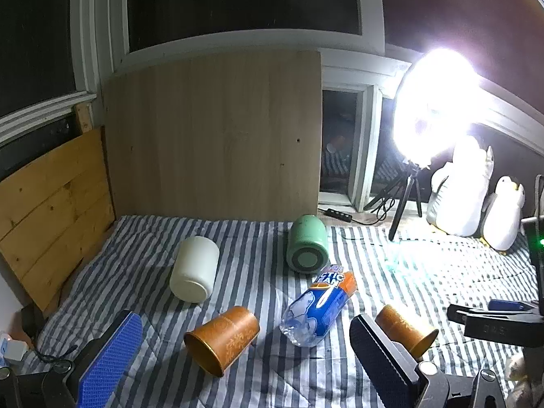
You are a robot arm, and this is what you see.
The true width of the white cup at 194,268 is 7.1 cm.
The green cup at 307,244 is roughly 7.3 cm across.
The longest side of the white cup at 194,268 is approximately 11.6 cm.
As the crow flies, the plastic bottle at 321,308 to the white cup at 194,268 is 20.1 cm.
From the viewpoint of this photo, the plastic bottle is 31.4 cm away.
